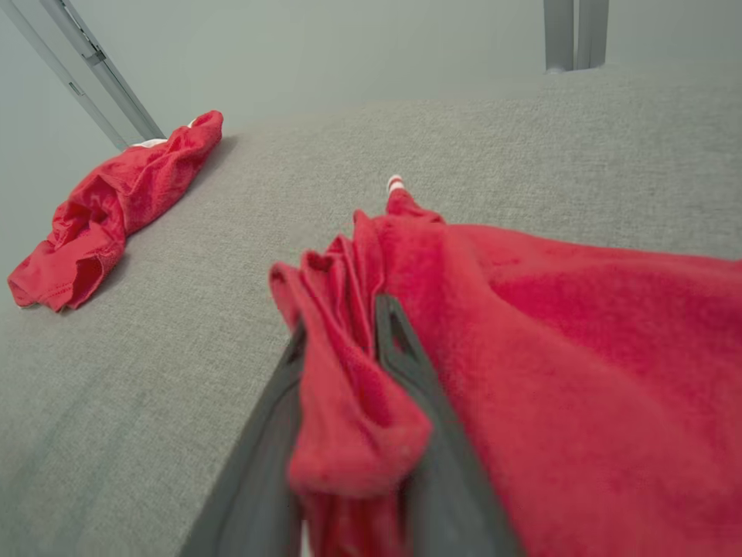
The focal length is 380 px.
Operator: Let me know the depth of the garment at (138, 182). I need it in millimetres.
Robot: 349 millimetres
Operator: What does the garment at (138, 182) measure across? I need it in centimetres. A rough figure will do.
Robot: 7 centimetres
